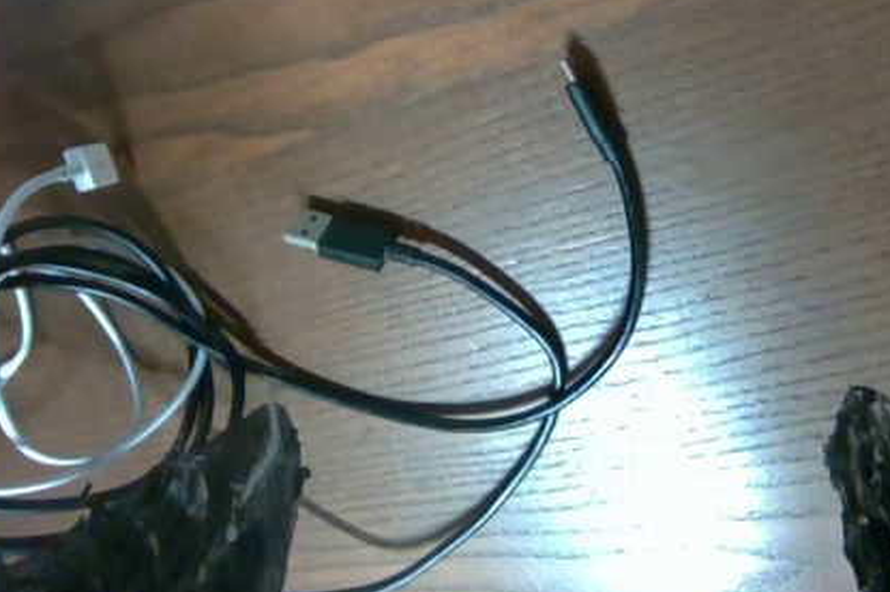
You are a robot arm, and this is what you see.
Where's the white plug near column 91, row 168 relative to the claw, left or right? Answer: Left
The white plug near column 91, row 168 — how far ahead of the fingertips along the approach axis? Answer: Around 5.3in
